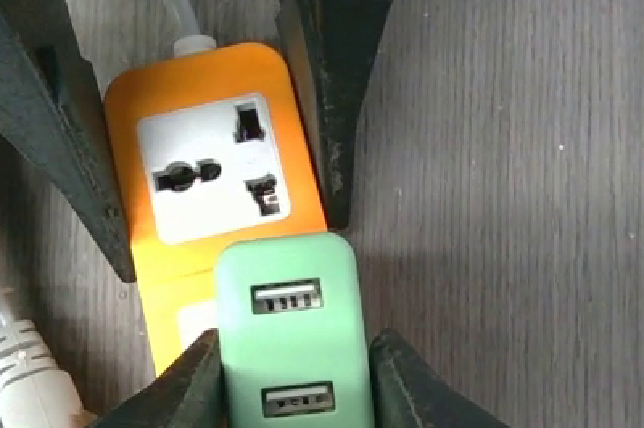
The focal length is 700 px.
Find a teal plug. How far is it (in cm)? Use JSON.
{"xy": [288, 306], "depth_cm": 12.1}
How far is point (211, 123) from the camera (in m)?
0.174
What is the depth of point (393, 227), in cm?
20.8
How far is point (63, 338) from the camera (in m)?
0.216
